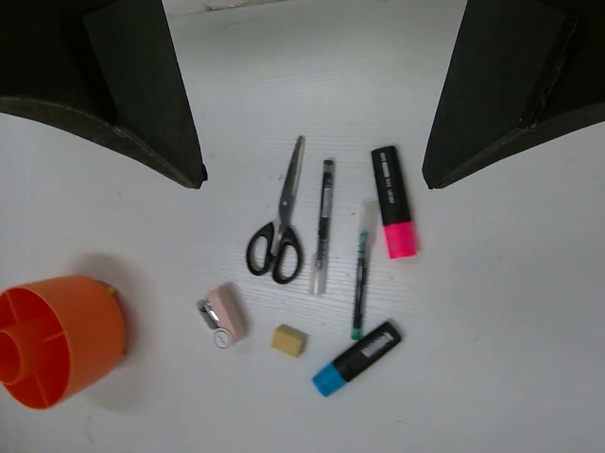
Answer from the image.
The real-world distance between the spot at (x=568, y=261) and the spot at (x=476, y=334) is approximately 10.0 centimeters.
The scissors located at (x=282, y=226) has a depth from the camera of 39.5 centimeters.
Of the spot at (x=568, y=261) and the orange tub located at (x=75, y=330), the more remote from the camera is the orange tub located at (x=75, y=330).
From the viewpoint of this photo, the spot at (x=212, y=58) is 41.2 centimeters away.
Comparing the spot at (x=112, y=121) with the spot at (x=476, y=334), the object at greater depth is the spot at (x=476, y=334).
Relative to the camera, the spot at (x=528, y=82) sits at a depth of 8.2 centimeters.
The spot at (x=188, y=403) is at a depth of 46.9 centimeters.
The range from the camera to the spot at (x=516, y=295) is 32.3 centimeters.
